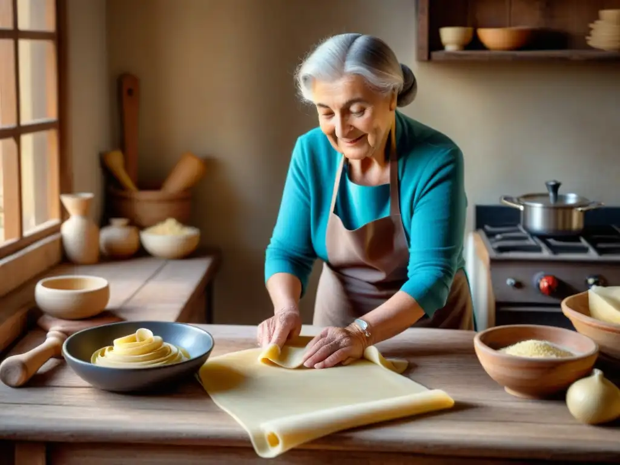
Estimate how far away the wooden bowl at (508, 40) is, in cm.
287.1
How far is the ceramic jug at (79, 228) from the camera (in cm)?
257.4
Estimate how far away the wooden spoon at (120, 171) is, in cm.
296.7
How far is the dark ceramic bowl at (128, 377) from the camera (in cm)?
147.2
